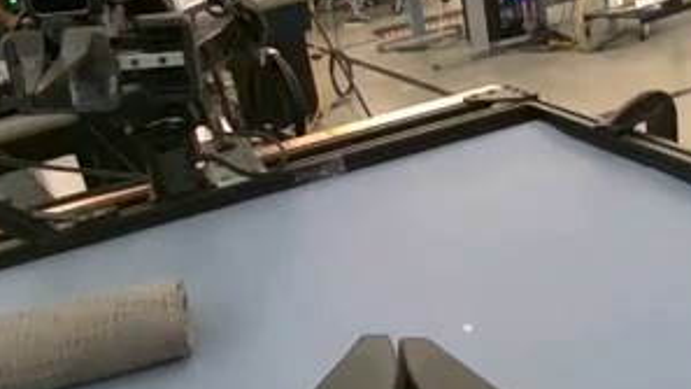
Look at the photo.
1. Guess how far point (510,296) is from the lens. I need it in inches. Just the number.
18.3
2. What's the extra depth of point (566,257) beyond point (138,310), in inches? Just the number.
2.6
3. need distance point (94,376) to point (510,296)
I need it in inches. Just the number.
10.1
